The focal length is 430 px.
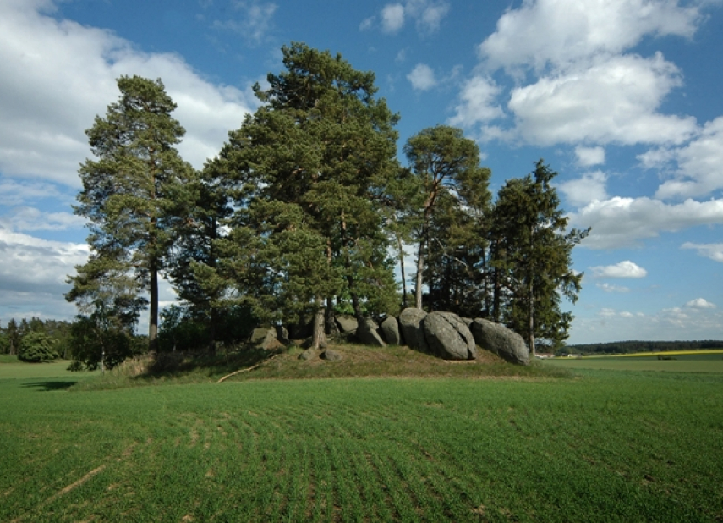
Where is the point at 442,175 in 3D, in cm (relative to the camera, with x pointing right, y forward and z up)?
(630, 3366, 667)

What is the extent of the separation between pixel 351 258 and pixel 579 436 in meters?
18.3

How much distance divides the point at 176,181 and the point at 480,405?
24341 mm

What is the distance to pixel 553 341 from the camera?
3222cm

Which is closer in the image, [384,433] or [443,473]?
[443,473]

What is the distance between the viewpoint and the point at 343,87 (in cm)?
3209

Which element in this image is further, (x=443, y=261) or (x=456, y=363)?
(x=443, y=261)

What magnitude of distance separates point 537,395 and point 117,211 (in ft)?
77.6

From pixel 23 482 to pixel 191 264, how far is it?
17627 mm

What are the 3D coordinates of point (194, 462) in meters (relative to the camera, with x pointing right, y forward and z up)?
(-3.06, 7.93, -3.67)

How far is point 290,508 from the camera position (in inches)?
233

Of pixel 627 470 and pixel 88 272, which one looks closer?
pixel 627 470

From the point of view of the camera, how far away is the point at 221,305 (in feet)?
78.1

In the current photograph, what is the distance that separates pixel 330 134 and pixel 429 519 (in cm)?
2384

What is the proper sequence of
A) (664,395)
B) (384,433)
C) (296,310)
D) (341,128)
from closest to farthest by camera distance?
(384,433), (664,395), (296,310), (341,128)

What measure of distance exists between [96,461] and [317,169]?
2062cm

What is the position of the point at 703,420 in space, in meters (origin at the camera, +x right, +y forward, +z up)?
(8.15, 10.31, -3.77)

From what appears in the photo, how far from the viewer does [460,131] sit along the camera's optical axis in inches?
1310

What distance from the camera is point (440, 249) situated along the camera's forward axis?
119 feet

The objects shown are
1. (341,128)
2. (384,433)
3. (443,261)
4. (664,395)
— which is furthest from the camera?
(443,261)

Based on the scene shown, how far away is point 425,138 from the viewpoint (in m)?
32.1

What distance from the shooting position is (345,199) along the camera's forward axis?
25.1 meters

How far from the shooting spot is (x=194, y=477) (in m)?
7.14
